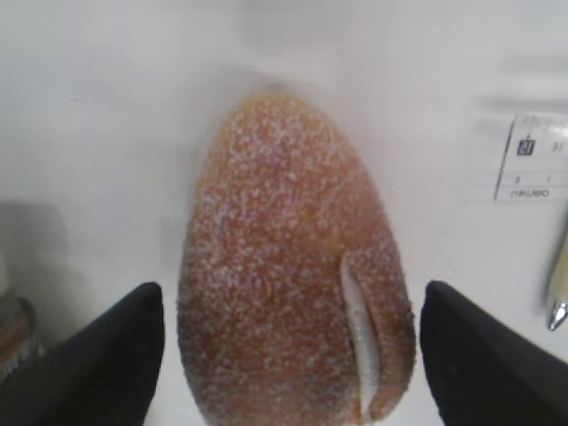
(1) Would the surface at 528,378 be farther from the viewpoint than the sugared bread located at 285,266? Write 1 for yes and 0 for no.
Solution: 0
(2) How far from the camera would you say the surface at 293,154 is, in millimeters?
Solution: ~101 mm
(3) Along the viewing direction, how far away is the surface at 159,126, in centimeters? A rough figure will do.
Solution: ~13 cm
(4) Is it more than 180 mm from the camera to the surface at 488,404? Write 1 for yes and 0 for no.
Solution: 0
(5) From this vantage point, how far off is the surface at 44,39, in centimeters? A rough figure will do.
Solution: ~12 cm
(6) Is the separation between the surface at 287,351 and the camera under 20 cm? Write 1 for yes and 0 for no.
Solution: 1
